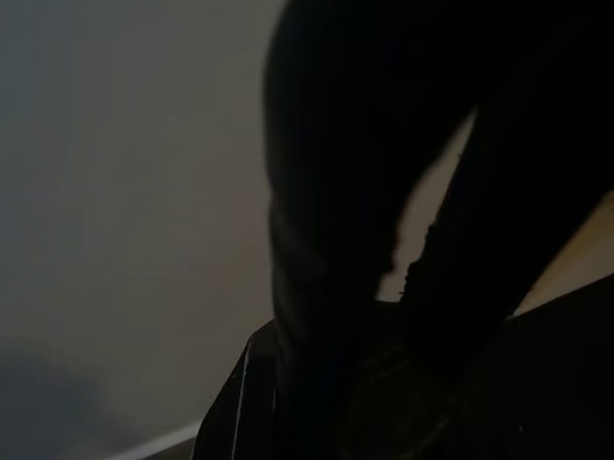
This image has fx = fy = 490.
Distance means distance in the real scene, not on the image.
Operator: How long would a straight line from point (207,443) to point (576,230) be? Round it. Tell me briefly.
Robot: ~6 centimeters
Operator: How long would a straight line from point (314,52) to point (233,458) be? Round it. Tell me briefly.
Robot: ~5 centimeters
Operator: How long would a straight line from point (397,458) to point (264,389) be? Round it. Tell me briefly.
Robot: ~2 centimeters
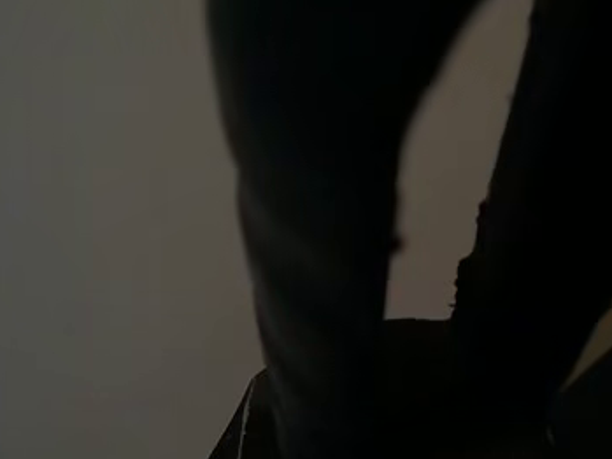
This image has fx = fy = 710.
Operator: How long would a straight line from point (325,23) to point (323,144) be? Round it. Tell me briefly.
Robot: ~1 centimeter
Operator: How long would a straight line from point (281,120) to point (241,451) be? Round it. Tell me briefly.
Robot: ~4 centimeters
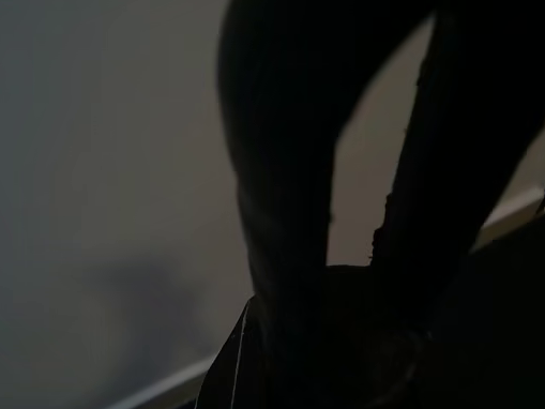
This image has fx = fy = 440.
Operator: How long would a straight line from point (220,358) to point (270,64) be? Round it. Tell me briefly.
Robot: ~5 centimeters
